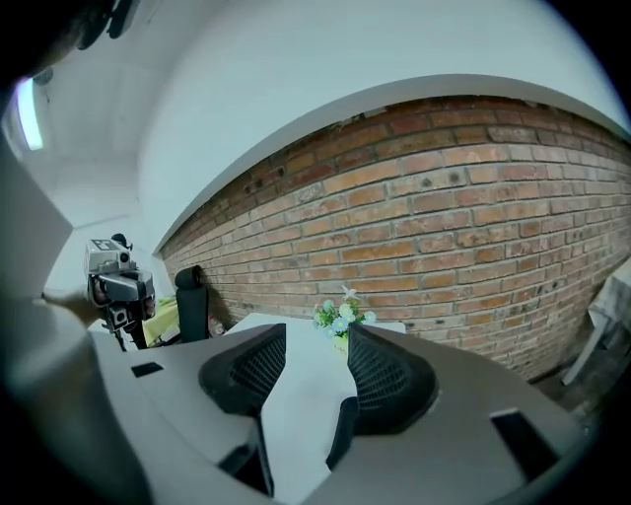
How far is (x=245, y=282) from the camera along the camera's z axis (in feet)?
2.57

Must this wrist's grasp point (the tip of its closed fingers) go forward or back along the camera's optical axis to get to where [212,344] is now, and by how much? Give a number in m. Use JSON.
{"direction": "back", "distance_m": 0.049}

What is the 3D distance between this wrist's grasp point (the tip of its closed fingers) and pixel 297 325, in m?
0.59

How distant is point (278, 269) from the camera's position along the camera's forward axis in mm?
650

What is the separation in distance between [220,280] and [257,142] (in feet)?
2.96

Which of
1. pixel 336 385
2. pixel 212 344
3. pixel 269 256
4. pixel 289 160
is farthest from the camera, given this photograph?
pixel 269 256

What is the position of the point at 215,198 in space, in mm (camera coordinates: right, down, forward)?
(-563, -304, 711)

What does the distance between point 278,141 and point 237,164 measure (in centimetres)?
17.0

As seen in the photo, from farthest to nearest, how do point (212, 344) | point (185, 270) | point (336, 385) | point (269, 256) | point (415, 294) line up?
point (185, 270)
point (269, 256)
point (415, 294)
point (336, 385)
point (212, 344)

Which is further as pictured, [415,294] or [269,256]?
[269,256]

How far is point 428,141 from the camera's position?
302mm

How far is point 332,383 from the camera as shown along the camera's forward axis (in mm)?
328

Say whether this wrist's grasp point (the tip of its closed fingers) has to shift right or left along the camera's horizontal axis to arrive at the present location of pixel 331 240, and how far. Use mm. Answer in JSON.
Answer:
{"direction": "right", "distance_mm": 59}

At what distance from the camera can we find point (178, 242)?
3.705 feet

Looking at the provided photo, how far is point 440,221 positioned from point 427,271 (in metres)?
0.16

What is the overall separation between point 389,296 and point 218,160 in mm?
789

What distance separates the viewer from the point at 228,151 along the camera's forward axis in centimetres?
41.1

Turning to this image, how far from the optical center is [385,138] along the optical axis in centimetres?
34.8

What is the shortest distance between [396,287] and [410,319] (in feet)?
0.47

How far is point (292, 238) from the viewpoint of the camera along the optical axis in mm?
572

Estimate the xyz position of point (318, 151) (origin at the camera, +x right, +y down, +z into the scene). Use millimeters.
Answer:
(7, -337, 437)

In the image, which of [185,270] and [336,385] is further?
[185,270]

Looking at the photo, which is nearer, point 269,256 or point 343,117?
point 343,117

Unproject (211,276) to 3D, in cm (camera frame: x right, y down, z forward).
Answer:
(-77.9, 17.3, 96.6)

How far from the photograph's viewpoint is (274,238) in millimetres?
610

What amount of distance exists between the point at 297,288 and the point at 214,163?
61.0 cm

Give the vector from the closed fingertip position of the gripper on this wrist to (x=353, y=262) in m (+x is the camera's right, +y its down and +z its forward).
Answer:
(0.133, -0.020, 0.395)
